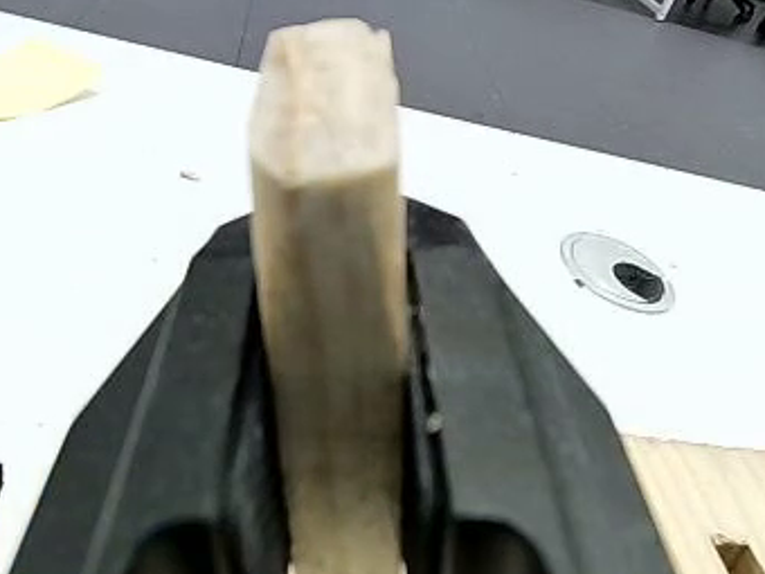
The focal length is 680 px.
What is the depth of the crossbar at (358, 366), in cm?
6.3
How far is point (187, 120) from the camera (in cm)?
36.0
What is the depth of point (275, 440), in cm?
6.6
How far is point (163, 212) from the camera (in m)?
0.297
